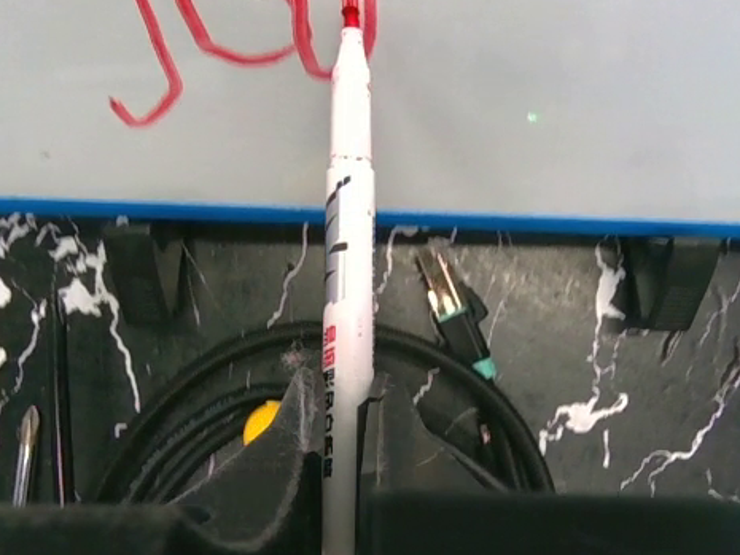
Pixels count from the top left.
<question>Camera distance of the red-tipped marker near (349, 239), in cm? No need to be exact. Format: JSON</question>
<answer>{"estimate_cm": 14}</answer>
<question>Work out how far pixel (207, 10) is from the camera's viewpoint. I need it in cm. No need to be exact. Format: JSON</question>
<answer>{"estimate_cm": 14}</answer>
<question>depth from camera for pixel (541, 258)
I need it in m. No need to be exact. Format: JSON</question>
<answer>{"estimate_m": 0.21}</answer>
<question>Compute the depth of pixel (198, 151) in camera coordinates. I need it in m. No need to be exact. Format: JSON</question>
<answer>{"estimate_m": 0.17}</answer>
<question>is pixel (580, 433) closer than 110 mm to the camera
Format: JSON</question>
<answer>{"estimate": false}</answer>
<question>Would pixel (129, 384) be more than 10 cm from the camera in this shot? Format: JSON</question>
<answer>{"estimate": true}</answer>
